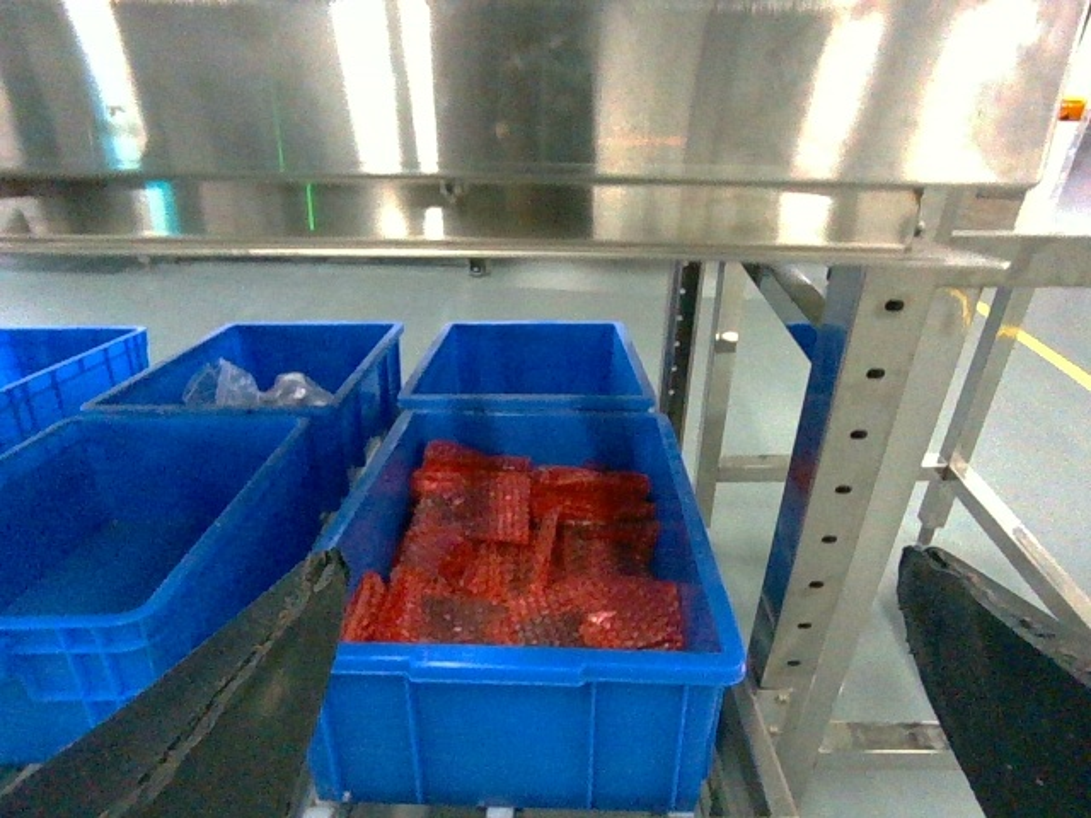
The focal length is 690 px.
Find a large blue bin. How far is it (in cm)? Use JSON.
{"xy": [505, 365], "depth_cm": 133.8}
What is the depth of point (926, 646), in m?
0.094
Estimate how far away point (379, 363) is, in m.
1.147
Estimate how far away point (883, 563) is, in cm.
60.2
